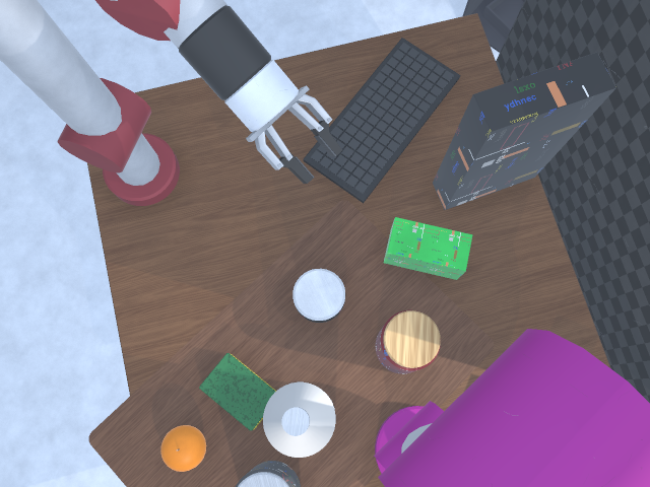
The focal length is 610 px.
In the depth comparison of the box at (x=428, y=249) and the bottle at (x=299, y=419), the closer one is the bottle.
The vector from the keyboard at (x=383, y=119) to the box at (x=428, y=249) has a length of 10 in.
The camera is separated from the spot at pixel (x=217, y=64) by 25 in.
The straight-line distance between the spot at pixel (x=99, y=96) and the bottle at (x=299, y=419) is 19 in.
